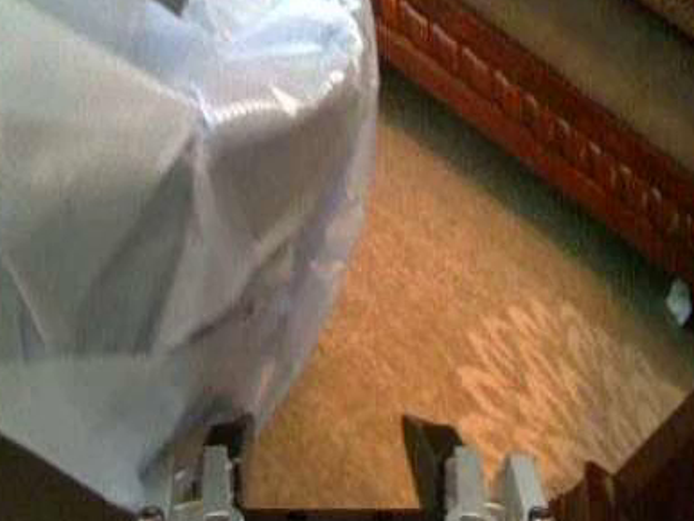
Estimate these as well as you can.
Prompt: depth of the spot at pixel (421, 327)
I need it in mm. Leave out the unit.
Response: 563

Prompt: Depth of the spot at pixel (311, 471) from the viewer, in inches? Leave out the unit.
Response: 16.0

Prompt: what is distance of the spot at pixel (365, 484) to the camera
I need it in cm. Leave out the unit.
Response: 42.4

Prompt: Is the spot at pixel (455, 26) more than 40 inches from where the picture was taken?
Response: no

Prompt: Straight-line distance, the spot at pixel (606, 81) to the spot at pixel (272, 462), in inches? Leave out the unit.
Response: 19.4

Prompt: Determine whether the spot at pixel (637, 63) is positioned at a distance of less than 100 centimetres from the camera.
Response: yes

